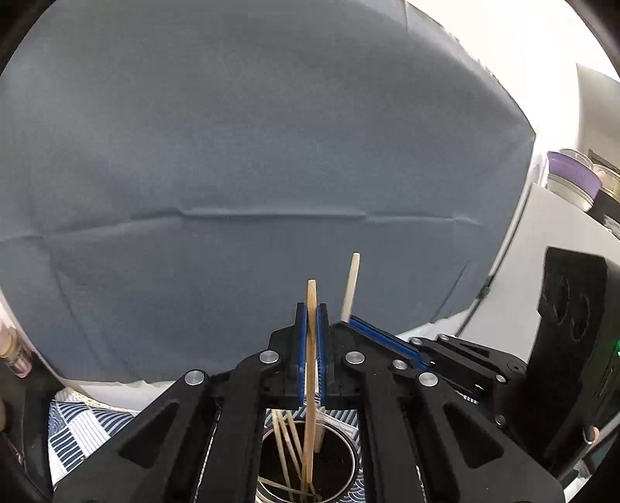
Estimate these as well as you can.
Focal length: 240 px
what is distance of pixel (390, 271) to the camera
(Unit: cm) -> approximately 37.3 centimetres
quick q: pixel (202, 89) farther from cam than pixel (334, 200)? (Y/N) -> N
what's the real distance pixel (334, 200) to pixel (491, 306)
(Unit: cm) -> approximately 75.9 centimetres
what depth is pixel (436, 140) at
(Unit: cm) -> approximately 27.4 centimetres
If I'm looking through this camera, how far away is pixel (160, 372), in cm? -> approximately 31.1 centimetres
